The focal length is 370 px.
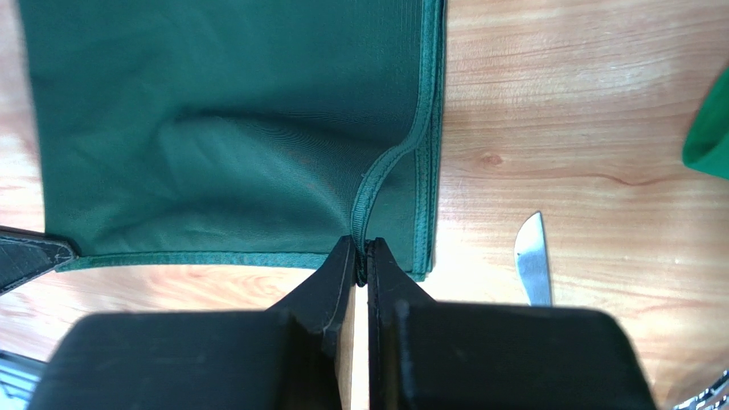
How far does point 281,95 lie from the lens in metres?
0.202

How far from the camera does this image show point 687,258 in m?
0.164

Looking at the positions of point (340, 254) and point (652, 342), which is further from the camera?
point (652, 342)

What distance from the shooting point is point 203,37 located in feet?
0.678

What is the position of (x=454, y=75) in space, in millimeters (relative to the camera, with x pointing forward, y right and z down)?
(169, 44, -59)

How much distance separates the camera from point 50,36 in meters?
0.250

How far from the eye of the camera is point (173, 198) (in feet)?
0.805

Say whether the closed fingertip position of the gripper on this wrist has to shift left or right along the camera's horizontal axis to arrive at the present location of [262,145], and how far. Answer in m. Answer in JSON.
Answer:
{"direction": "left", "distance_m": 0.054}

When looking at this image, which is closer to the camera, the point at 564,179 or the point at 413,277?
the point at 564,179

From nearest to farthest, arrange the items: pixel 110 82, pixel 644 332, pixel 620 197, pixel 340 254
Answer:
pixel 340 254 → pixel 620 197 → pixel 644 332 → pixel 110 82

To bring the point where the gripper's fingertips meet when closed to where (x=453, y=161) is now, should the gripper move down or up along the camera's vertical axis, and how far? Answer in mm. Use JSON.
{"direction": "up", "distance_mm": 38}

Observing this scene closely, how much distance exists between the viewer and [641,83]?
14.5cm

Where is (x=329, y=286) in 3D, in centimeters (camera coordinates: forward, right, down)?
(9.2, -0.8, 2.1)

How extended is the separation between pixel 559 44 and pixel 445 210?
0.301 feet

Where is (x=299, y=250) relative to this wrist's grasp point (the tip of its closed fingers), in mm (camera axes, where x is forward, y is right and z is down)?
(78, -37, 12)

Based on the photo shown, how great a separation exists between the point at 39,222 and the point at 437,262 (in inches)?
15.10

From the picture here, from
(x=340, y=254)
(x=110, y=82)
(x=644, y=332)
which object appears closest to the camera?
(x=340, y=254)

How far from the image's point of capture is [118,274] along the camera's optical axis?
1.111ft

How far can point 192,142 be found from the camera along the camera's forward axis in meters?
0.226

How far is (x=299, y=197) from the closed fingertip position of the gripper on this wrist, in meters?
0.074

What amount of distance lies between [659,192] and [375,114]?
13.2cm

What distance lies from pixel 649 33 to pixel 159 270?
0.354 meters

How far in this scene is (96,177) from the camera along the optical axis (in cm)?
26.0

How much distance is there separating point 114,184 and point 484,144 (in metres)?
0.247

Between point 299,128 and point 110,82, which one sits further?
point 110,82

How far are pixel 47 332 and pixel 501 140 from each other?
1.849 ft

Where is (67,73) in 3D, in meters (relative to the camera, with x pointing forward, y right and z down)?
(0.254, -0.205, -0.092)
